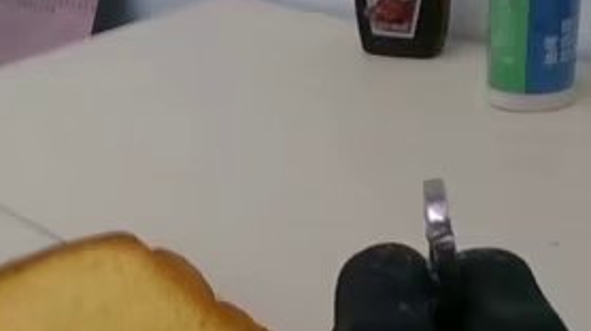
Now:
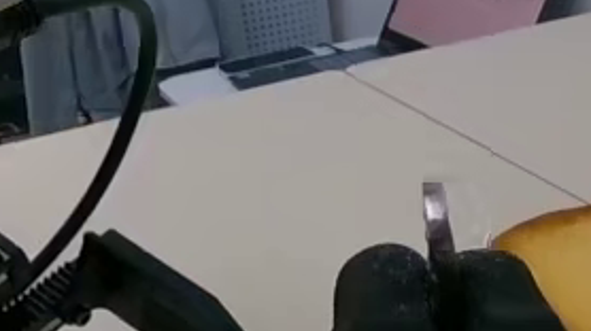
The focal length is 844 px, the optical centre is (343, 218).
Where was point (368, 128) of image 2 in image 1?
out of view
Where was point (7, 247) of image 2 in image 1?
out of view
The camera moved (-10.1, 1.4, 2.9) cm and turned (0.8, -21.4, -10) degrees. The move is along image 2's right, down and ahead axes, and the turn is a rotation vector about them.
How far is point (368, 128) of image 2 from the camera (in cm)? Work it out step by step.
In image 1: out of view, so can't triangulate
Depth ≈ 55.3 cm
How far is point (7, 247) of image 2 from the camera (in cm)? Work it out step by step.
In image 1: out of view, so can't triangulate
Depth ≈ 19.6 cm
